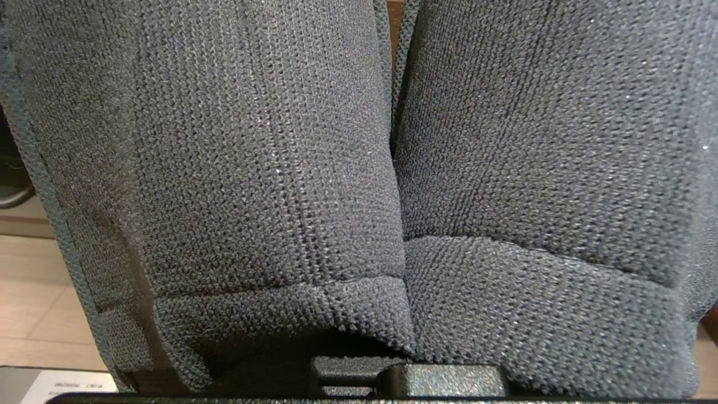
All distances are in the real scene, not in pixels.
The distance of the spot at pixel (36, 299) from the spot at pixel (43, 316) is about 5.2 cm.
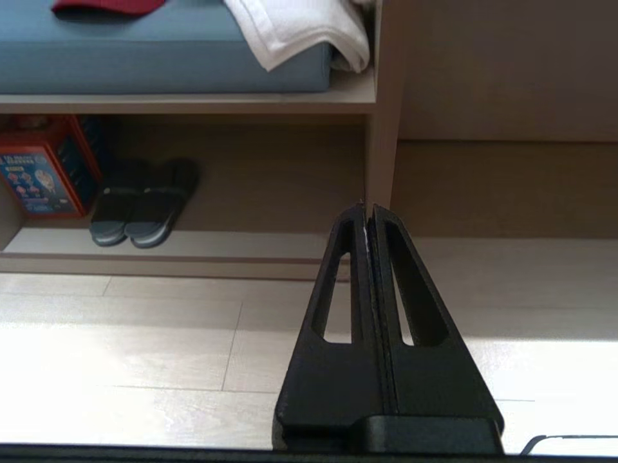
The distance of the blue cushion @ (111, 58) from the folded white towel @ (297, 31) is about 27.6 cm.
